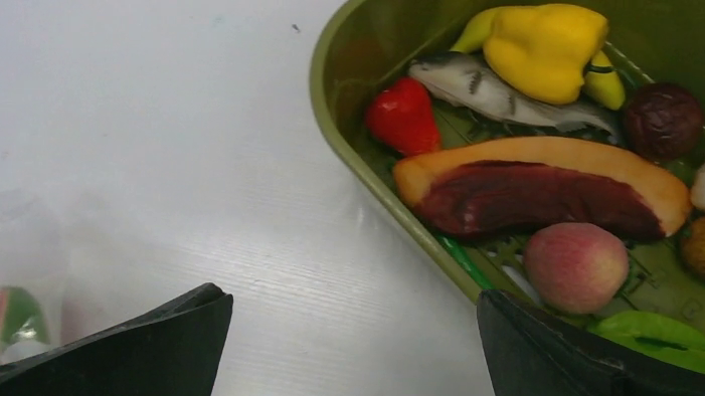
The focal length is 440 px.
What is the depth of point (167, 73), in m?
0.459
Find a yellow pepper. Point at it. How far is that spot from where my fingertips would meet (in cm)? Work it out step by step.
Where the fingertips would meet: at (351, 292), depth ≈ 14.9 cm
Yellow pepper: at (544, 42), depth ≈ 32.8 cm
Forward = object depth - fingertip depth = 32.8 - 14.9 = 17.9 cm
Right of the fingertips ≈ 14.4 cm
Down from the fingertips ≈ -16.8 cm
Distance = √(forward² + right² + down²) = √(17.9² + 14.4² + (-16.8)²) = 28.5 cm
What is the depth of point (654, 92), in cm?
34.2
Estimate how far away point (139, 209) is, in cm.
43.0
